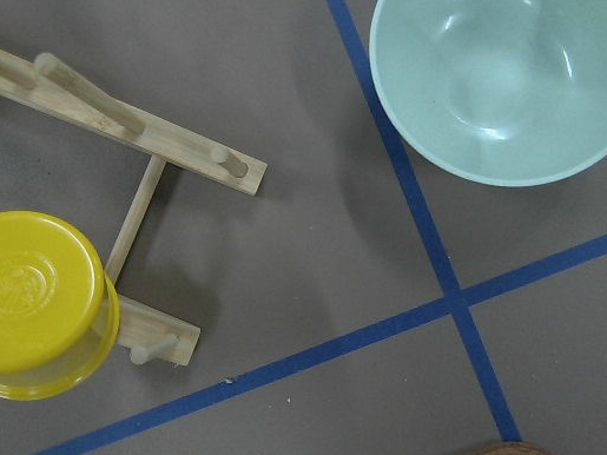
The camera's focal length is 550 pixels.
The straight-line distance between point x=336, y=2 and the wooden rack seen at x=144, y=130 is 5 inches.
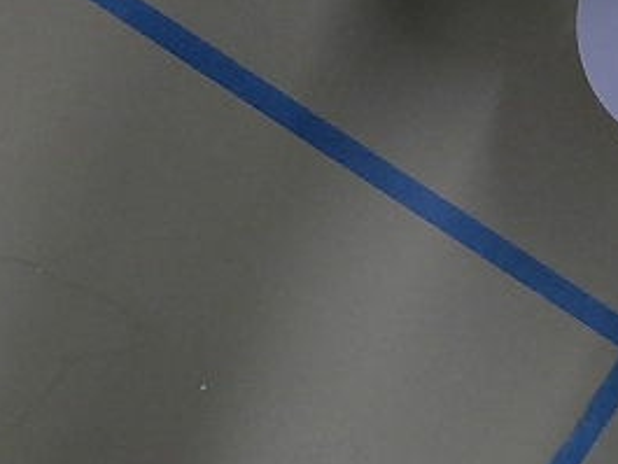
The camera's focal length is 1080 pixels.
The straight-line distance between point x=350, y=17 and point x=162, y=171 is 3 inches.
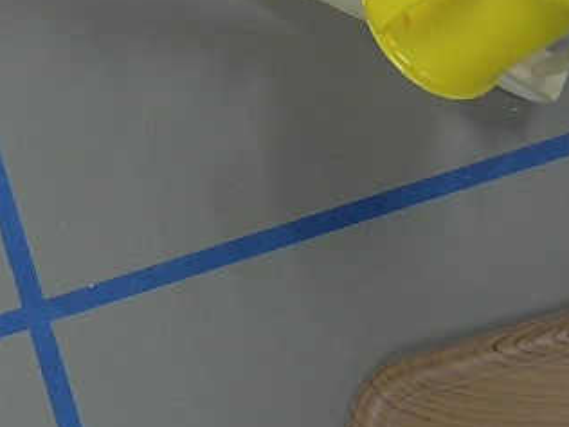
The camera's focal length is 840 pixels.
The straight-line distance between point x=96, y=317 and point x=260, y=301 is 3 inches.
